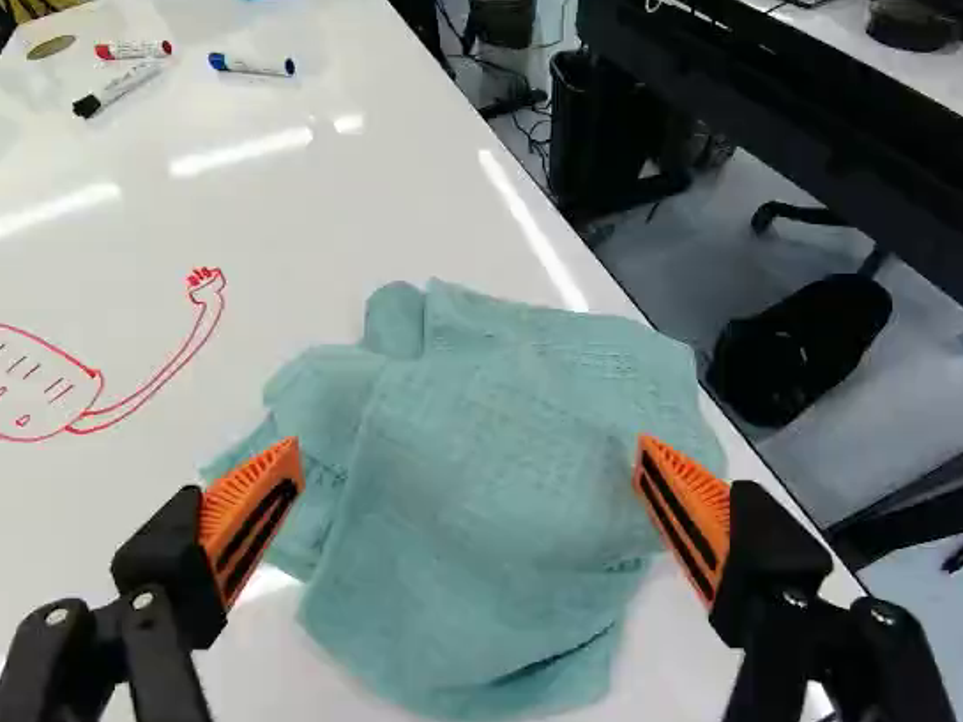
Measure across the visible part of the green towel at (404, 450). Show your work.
Real size ≈ 20.5 cm
Endpoints: (270, 378), (641, 579)
Size in the image = √((641 - 270)² + (579 - 378)²) = 422 px
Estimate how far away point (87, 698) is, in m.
0.100
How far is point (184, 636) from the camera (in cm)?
9.7
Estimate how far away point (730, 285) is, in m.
1.246
